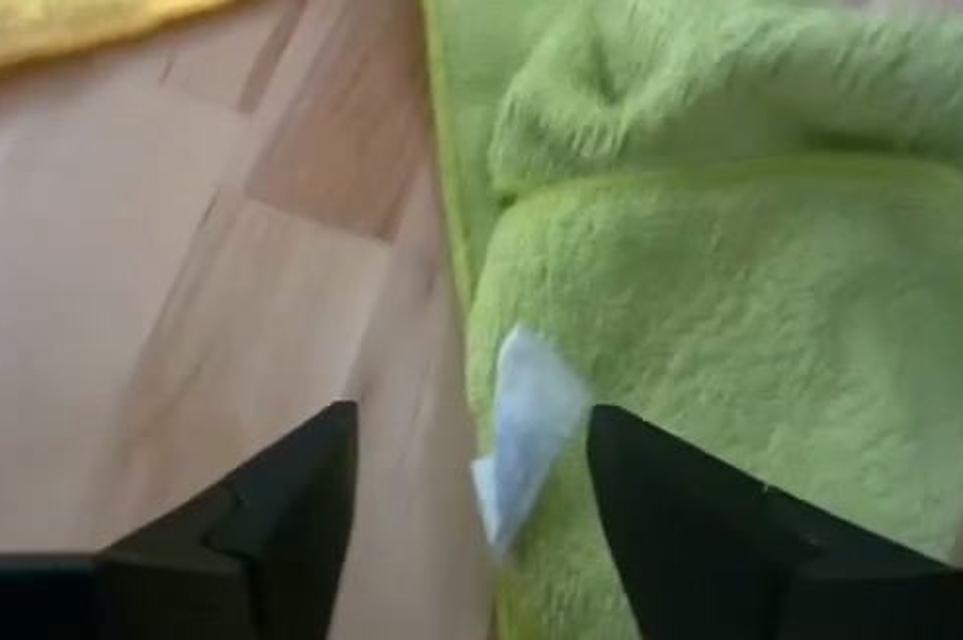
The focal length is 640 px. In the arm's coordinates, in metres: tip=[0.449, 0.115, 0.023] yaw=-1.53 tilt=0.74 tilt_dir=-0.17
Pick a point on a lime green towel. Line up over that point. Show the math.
Lime green towel: pixel (747, 172)
Where the gripper would land: (447, 465)
Offset right in the image ≈ 0.058 m
Offset up in the image ≈ 0.058 m
Image right, in the arm's axes = (cos(yaw), sin(yaw)) = (cos(-1.53), sin(-1.53)) = (0.041, -0.999)
Image up, in the arm's axes = (-sin(yaw), cos(yaw)) = (0.999, 0.041)
Move = offset right · image right + offset up · image up = 0.058 · (0.041, -0.999) + 0.058 · (0.999, 0.041) = (0.060, -0.056) m
New position = tip + move = (0.449, 0.115) + (0.060, -0.056) = (0.509, 0.059) m
Length of the move = √(0.060² + (-0.056)²) = 0.082 m
Lined up before moving (within 0.02 m)? 0.082 ≥ 0.02, so no
